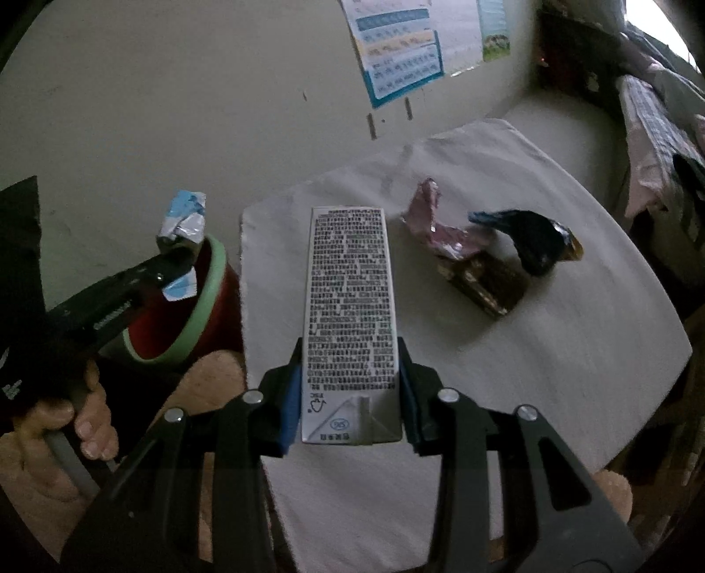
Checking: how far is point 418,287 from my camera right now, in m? 0.283
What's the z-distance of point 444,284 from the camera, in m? 0.276
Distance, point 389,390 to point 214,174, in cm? 57.4
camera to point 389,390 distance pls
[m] 0.092
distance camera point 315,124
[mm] 591
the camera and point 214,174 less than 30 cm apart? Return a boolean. false
